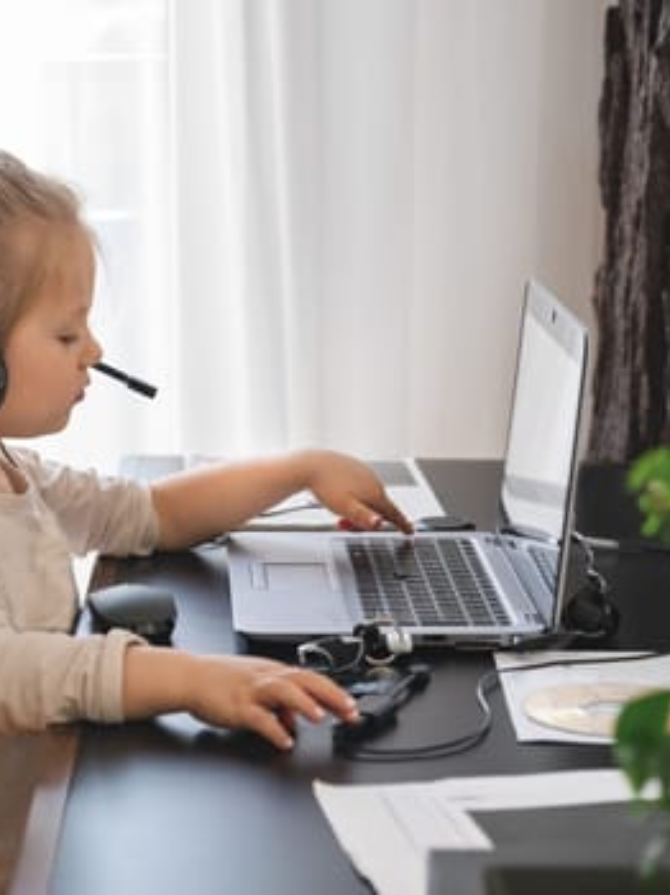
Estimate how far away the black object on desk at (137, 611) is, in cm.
203.7
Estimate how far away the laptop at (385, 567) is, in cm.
217.9
